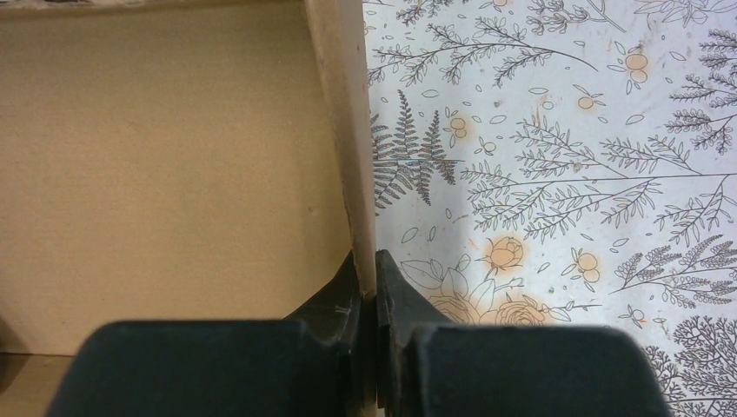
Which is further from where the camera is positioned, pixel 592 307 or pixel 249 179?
pixel 592 307

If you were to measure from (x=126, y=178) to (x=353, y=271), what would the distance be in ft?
0.353

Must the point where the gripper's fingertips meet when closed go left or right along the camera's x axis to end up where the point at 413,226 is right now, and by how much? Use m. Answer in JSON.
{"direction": "right", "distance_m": 0.025}

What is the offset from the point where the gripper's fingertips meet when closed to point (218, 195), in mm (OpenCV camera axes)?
(-62, -25, 5)

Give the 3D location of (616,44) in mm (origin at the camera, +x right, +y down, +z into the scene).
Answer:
(155, -106, 235)

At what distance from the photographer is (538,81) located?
0.770 feet

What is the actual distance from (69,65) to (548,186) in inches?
9.20

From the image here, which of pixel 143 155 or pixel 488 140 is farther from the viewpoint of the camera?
pixel 488 140

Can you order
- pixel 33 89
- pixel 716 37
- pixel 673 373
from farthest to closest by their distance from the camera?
pixel 716 37, pixel 673 373, pixel 33 89

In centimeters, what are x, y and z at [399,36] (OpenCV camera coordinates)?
(1.8, -11.8, 25.1)

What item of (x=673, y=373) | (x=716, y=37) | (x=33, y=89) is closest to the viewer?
(x=33, y=89)

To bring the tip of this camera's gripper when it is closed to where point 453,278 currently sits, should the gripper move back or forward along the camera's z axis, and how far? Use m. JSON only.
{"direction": "forward", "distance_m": 0.065}

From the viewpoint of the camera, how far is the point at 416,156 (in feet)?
0.761

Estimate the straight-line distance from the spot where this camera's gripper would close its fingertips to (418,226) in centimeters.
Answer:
7.9

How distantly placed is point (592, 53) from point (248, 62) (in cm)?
21.5

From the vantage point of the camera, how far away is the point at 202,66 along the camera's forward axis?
5.25 inches

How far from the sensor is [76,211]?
16.3 centimetres

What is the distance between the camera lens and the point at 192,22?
0.420 feet

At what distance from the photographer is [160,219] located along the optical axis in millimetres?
161

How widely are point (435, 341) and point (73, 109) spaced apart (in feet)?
0.559

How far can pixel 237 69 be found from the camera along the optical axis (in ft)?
0.437

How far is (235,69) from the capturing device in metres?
0.133

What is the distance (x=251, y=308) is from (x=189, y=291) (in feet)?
0.099

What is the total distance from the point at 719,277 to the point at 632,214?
0.175ft

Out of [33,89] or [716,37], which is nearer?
[33,89]

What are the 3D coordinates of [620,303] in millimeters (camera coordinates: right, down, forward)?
(135, 50, 203)

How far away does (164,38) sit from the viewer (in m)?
0.130
